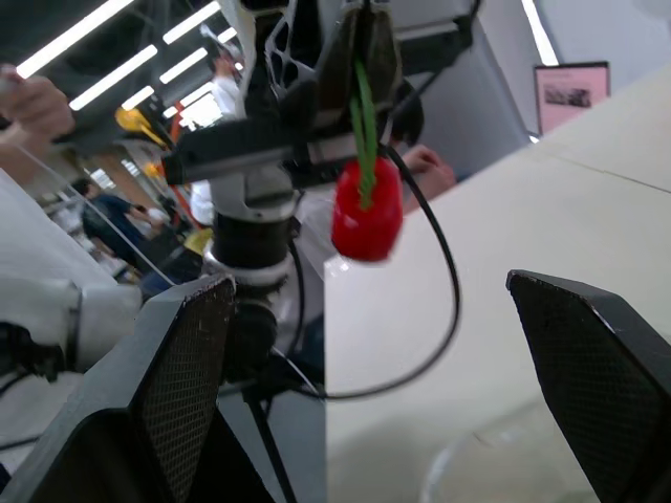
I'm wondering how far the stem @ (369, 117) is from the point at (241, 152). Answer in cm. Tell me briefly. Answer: Straight-line distance, the point at (241, 152) to the stem @ (369, 117): 6.0 cm.
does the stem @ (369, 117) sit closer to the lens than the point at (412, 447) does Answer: yes
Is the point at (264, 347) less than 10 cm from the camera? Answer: no
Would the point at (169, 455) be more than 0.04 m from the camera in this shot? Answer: yes
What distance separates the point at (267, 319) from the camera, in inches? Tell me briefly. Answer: In camera coordinates, the point at (267, 319) has a depth of 12.7 in.
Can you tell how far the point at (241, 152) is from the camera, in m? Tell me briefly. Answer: The camera sees the point at (241, 152) at a depth of 0.138 m.
